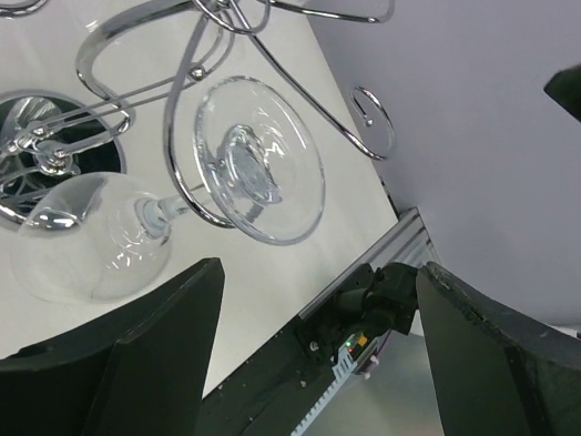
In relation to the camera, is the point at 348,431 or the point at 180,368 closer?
the point at 180,368

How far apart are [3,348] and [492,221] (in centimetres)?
74.1

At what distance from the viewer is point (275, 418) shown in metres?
0.545

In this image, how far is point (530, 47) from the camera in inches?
24.08

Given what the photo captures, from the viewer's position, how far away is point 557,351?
0.072 m

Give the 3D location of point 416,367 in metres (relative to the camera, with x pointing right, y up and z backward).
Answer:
(0.224, -0.266, -0.759)

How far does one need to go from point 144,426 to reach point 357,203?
27.06 inches

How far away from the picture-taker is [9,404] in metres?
0.053

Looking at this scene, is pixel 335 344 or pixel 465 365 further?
pixel 335 344

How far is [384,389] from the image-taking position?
2.264 ft

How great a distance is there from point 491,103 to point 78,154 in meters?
0.603

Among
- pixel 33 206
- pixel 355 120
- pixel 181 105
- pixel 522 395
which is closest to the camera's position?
pixel 522 395

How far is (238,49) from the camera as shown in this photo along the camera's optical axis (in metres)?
0.652

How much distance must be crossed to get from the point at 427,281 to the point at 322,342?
510mm

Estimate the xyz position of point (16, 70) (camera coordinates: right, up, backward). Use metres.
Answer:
(-0.275, 0.148, -0.445)

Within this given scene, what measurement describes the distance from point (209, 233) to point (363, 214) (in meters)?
0.313

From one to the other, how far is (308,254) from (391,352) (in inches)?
9.26

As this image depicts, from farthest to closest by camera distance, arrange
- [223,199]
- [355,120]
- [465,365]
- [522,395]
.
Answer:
[355,120], [223,199], [465,365], [522,395]

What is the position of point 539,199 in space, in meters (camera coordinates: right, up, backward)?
(0.418, 0.032, -0.702)

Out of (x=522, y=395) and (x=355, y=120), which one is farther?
(x=355, y=120)

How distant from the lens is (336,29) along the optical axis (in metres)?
0.802

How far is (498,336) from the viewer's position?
81mm

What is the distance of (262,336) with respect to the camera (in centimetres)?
56.5
